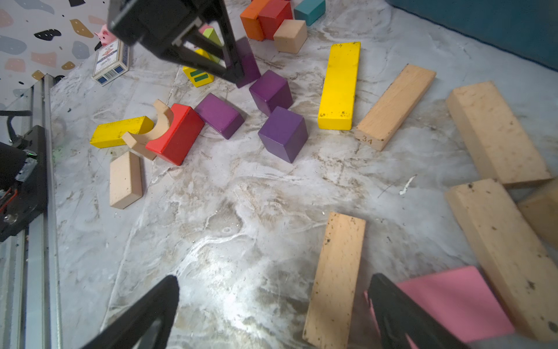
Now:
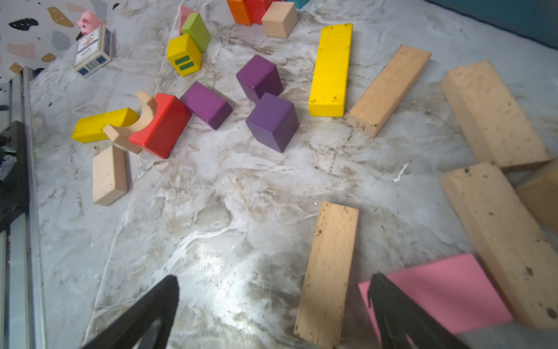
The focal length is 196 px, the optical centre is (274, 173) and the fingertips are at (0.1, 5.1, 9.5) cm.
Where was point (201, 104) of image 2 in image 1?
[215, 114]
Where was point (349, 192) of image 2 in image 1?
[356, 203]
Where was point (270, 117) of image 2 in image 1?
[282, 130]
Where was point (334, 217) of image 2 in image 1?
[342, 227]
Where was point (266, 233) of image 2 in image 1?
[276, 241]
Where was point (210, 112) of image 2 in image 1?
[223, 123]
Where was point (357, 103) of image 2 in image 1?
[364, 118]
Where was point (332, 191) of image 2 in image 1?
[339, 202]
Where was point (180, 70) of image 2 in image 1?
[195, 81]
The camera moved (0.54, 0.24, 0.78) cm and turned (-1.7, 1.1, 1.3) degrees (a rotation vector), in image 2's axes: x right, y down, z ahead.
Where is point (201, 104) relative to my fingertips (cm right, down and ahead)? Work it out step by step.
Same point in image 1: (215, 114)
Lens distortion: small
Corrected for the turn = (215, 114) rotated by (1.7, -1.1, -1.3) degrees = (209, 109)
Disparity in x = 209 - 201 = 8 px, too small to triangulate
Estimated depth: about 20.4 cm
Right of the camera: about -7.6 cm
Down from the camera: about -6.7 cm
From the fingertips = (right, down, depth) - fingertips = (-7.6, -6.7, 20.4) - (0.1, 5.1, 9.5) = (-7.7, -11.8, 10.9) cm
Would the fingertips close on that exact spot? no
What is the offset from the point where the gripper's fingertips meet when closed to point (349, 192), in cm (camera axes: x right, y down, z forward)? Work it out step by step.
Same point in image 1: (356, 203)
Lens distortion: small
Corrected for the turn = (356, 203) rotated by (1.7, -1.1, -1.3) degrees = (352, 195)
Disparity in x = 352 - 349 = 3 px, too small to triangulate
Estimated depth: about 14.4 cm
Right of the camera = (x - centre x) * depth / focal length = (349 - 274) * 14.4 / 196 = 5.5 cm
Down from the camera = (y - centre y) * depth / focal length = (192 - 173) * 14.4 / 196 = 1.4 cm
From the fingertips = (right, down, depth) - fingertips = (5.5, 1.4, 14.4) - (0.1, 5.1, 9.5) = (5.4, -3.7, 4.9) cm
Would the fingertips close on that exact spot? no
